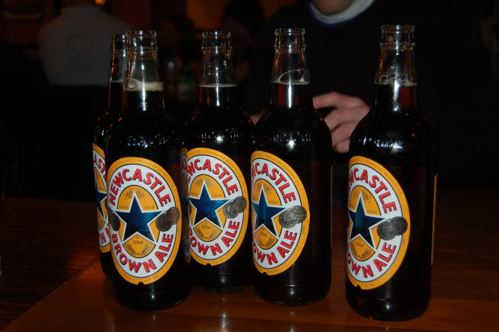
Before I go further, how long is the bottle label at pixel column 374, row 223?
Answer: It measures roughly 0.108 m.
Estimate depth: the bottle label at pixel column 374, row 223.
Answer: 0.650 m or so.
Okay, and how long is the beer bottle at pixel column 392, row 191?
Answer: Somewhere around 0.253 m.
